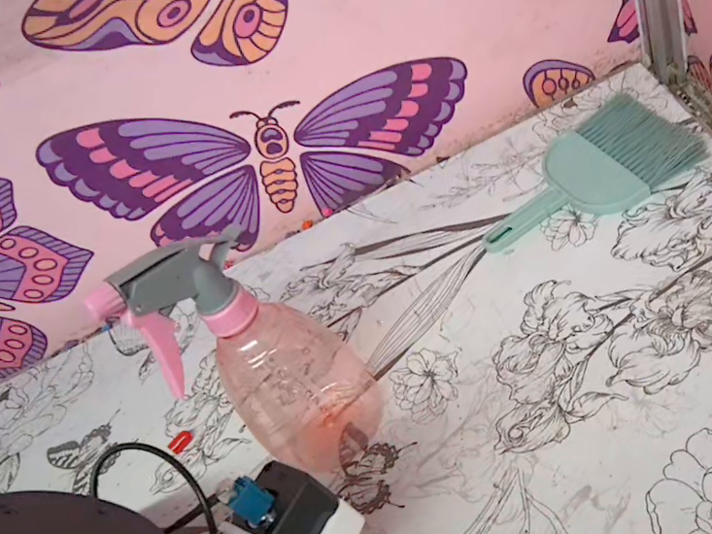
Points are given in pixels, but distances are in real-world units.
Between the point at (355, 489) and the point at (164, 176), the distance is 36.3 cm.
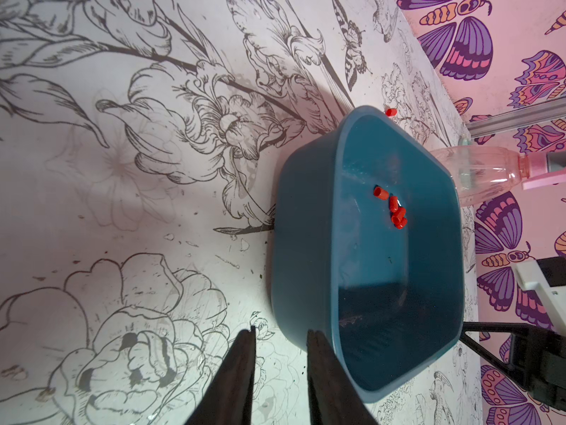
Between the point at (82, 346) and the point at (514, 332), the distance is 41.3 cm.
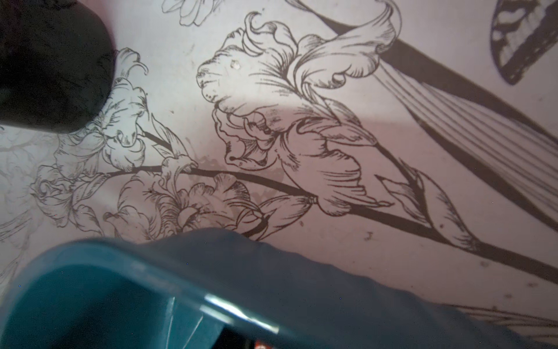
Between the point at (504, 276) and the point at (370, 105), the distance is 8.5 cm.
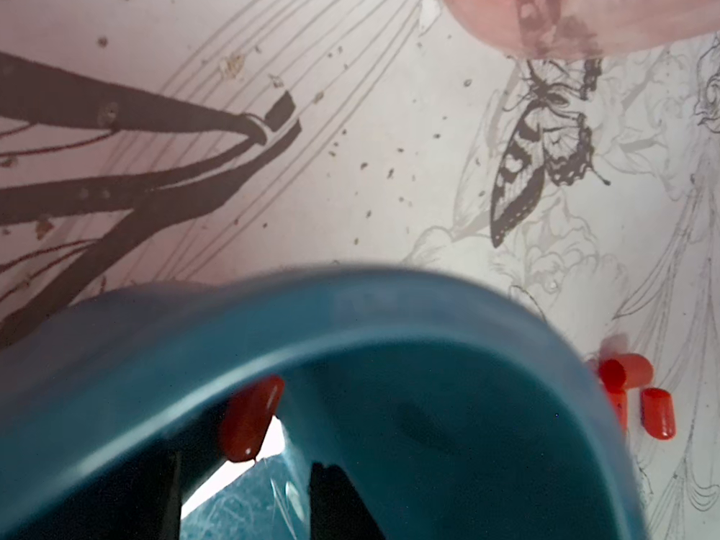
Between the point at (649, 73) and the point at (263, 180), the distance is 17.4 cm.
